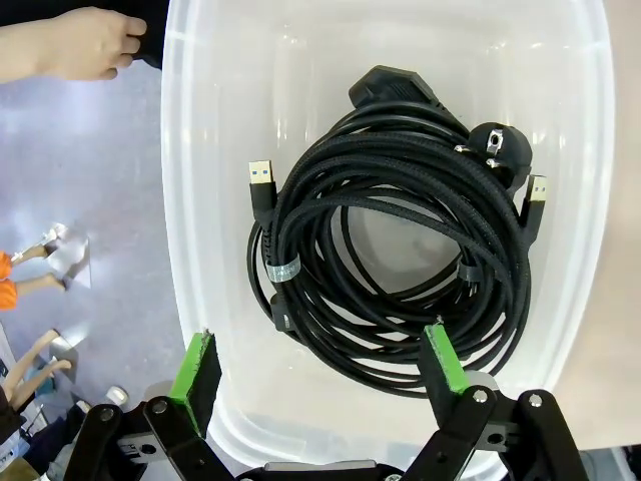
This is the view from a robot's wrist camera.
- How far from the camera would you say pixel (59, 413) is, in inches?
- Roughly 87.8 in.
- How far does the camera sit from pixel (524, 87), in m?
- Depth: 0.215 m.
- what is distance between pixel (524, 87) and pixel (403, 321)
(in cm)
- I'd say 18.9 cm.
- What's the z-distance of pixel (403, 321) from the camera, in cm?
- 23.2 cm, roughly.
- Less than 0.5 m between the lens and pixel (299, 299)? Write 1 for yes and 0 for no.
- 1
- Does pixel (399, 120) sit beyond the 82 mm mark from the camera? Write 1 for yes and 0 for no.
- 1
